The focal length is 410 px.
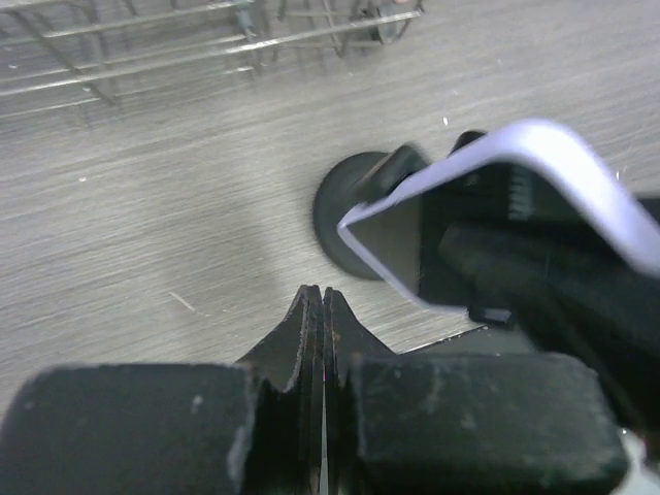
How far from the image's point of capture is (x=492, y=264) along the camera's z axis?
0.415 ft

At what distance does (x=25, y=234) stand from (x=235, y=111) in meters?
0.19

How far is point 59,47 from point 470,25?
35.6cm

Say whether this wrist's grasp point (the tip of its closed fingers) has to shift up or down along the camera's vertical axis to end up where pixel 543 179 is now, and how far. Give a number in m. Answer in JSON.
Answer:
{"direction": "up", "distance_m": 0.036}

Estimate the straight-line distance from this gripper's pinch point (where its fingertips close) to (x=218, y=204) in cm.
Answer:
21.4

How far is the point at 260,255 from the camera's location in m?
0.34

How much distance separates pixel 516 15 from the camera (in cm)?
38.3

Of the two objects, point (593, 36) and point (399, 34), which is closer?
point (399, 34)

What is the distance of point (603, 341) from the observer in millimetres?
102

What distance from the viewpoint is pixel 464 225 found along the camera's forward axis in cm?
13.9

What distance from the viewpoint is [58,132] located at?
0.32 m

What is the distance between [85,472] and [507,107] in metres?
0.42

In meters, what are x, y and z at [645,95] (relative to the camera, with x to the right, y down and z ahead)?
(0.316, -0.155, 0.403)

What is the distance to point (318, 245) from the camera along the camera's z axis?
0.35 metres

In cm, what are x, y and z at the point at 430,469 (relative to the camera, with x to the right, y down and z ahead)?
(0.7, 1.6, 2.9)

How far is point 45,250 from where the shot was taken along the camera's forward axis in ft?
1.03

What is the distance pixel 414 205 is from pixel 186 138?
0.24m

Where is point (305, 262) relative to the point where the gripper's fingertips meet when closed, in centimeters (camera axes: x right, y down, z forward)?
(-1.8, -0.7, 19.6)

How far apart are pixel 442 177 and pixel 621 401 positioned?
3.16 inches

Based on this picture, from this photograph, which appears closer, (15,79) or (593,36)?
(15,79)

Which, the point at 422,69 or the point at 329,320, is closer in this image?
the point at 329,320

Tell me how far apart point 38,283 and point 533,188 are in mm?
352

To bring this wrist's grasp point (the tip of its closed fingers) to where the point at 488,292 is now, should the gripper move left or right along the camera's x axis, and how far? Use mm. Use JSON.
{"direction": "right", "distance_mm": 57}

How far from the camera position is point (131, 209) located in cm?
32.5

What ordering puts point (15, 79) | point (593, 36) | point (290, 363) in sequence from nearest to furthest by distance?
point (290, 363), point (15, 79), point (593, 36)

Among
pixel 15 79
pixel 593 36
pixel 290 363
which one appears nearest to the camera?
pixel 290 363

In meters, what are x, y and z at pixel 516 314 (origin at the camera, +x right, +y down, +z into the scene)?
(0.061, 0.021, 0.132)
